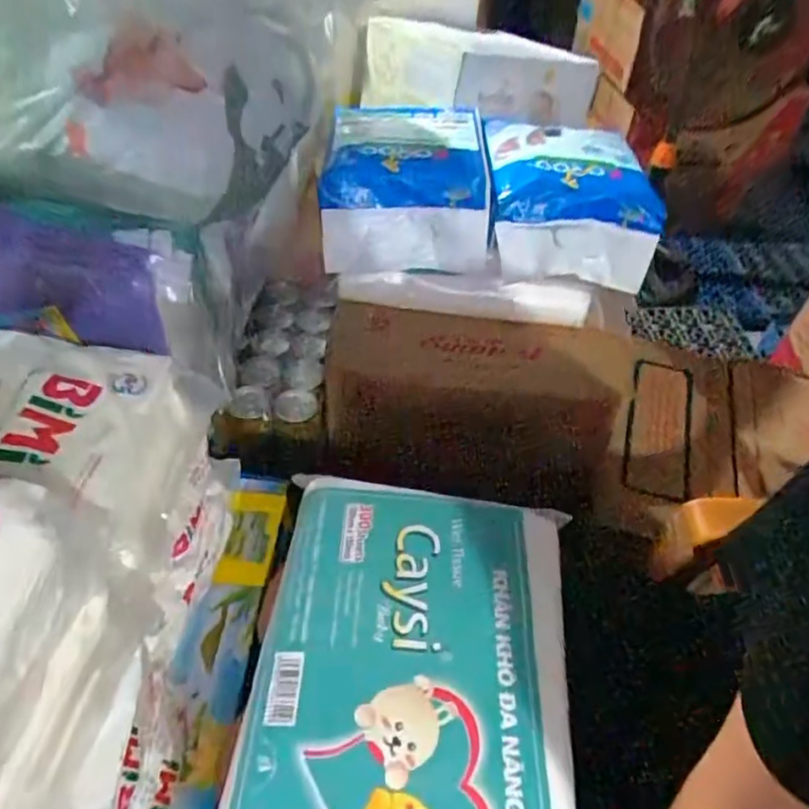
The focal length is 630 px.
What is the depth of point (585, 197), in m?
0.659
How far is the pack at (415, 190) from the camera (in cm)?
71.4
